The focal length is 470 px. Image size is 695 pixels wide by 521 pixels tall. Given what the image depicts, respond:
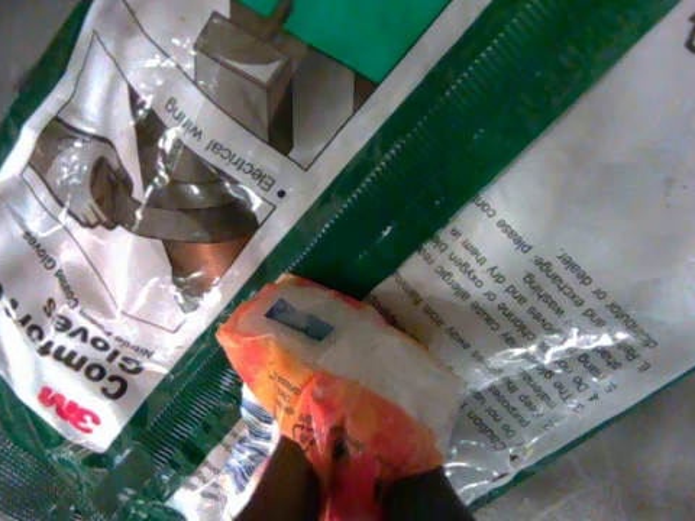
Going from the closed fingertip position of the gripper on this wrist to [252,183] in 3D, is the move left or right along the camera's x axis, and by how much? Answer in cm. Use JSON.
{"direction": "left", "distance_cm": 2.0}

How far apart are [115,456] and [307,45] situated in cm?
11.1

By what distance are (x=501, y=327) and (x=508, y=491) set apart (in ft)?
0.137

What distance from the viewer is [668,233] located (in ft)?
0.256

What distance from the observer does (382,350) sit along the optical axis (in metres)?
0.081

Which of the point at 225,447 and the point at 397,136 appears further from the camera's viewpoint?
the point at 225,447

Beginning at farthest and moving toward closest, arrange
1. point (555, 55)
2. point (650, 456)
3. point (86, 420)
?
point (86, 420) → point (650, 456) → point (555, 55)

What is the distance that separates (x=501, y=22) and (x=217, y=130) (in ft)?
0.177

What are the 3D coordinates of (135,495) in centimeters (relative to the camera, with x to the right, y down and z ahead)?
(-5.7, 6.3, 12.6)

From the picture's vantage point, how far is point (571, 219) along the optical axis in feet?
0.265

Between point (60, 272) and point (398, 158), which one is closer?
point (398, 158)

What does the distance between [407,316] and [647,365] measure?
1.79 inches

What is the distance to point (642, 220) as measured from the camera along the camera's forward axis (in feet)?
0.257

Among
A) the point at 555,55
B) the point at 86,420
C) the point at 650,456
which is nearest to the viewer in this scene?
the point at 555,55

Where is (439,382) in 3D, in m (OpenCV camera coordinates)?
(0.016, 0.021, 0.081)

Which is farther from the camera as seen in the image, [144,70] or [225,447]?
[225,447]

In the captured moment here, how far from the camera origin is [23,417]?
12.5 centimetres

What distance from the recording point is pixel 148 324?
108 millimetres

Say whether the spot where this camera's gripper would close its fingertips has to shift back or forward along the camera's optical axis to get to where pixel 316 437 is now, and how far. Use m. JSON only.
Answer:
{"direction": "back", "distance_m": 0.024}

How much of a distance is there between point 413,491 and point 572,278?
47mm

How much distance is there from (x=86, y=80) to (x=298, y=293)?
6.2cm

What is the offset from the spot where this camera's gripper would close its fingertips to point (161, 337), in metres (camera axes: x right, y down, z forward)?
(-0.044, -0.016, 0.013)

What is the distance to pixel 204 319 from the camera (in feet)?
0.343

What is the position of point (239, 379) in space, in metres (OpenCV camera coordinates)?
(-0.024, 0.027, 0.107)

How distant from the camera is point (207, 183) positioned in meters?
0.095

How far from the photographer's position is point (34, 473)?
0.132m

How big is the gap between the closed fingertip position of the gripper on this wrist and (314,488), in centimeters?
2.6
